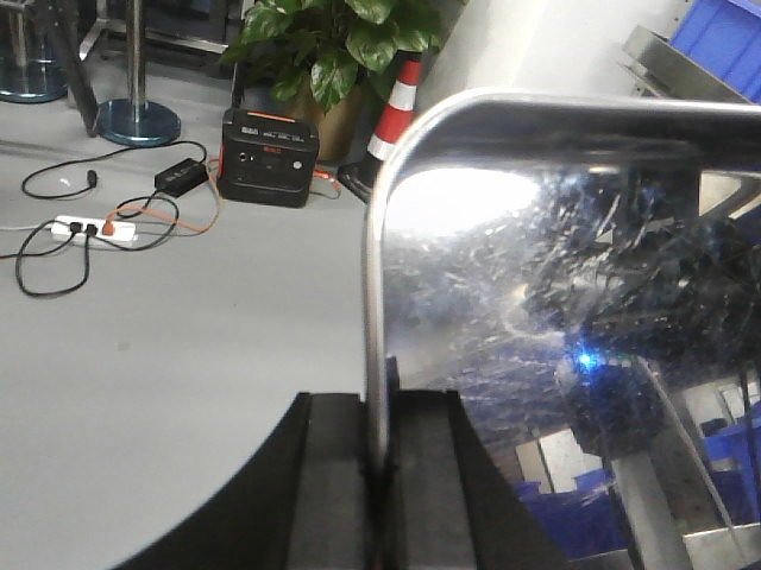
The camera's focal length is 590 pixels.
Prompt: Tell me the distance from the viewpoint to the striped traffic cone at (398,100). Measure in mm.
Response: Around 1959 millimetres

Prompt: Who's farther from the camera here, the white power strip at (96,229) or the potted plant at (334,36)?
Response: The potted plant

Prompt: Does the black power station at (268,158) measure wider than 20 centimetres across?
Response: Yep

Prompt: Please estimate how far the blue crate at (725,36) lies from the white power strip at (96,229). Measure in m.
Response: Around 1.567 metres

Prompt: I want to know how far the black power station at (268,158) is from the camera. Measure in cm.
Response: Around 181.7 centimetres

